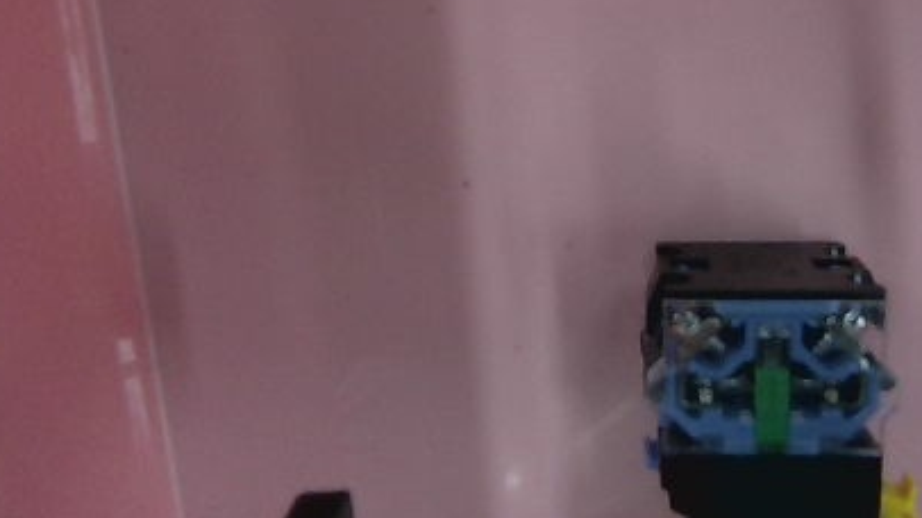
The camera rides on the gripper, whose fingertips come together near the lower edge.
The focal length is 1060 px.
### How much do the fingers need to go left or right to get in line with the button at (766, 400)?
1.4 cm right

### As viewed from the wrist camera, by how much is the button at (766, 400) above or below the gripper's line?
1.9 cm up

